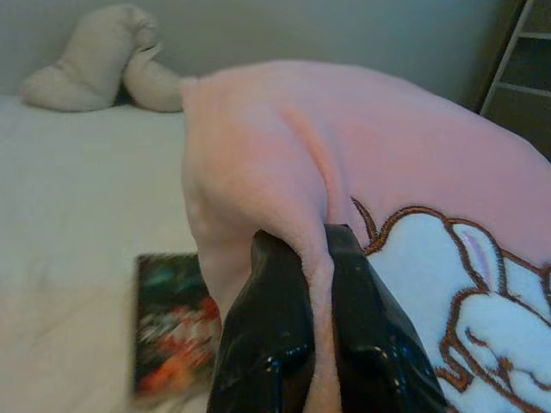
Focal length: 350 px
Prompt: The beige plush toy at (112, 55) further away than the small colourful booklet at (172, 331)?
Response: Yes.

Prompt: How far is the surface at (145, 83) from me, looking through this camera? Tell me briefly.
Response: Relative to the camera, the surface at (145, 83) sits at a depth of 39.6 in.

Prompt: is the camera less than 1 in away from the surface at (263, 213)
Response: No.

